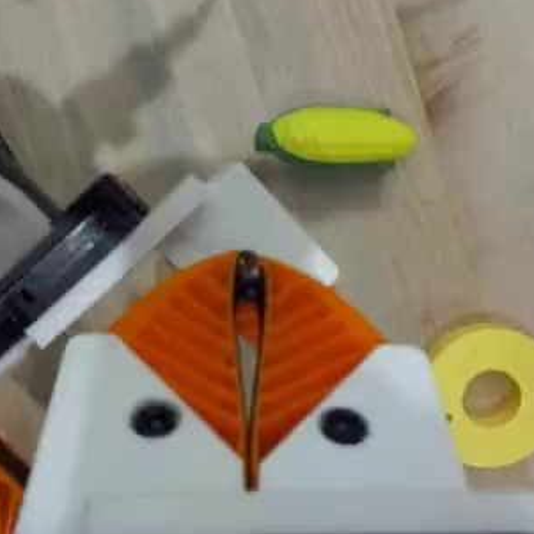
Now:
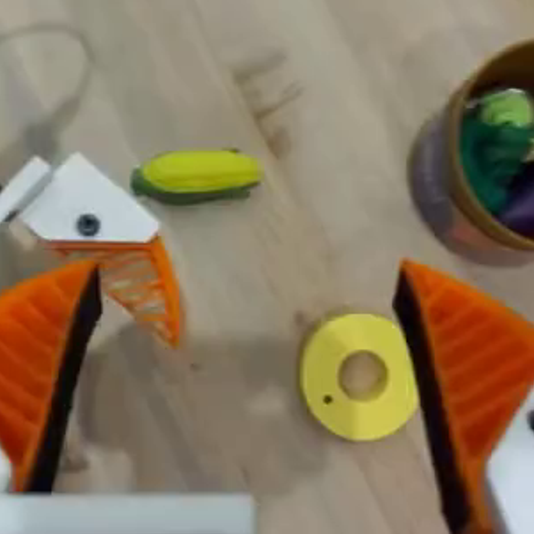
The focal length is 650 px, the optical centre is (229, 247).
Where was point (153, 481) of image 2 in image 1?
hidden
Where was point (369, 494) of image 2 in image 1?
hidden
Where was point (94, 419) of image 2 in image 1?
hidden
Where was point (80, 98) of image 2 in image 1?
[203, 18]
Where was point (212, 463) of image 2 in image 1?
hidden
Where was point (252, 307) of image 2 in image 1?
[374, 301]
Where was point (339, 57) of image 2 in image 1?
out of view
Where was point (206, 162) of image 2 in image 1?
[354, 126]
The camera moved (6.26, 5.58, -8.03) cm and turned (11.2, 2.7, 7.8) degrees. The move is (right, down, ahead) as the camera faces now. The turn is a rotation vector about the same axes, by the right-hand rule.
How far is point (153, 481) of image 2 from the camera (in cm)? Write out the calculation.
Same point in image 1: hidden, so can't triangulate
Depth ≈ 45.2 cm
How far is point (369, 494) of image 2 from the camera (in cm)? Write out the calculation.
Same point in image 1: hidden, so can't triangulate
Depth ≈ 46.5 cm
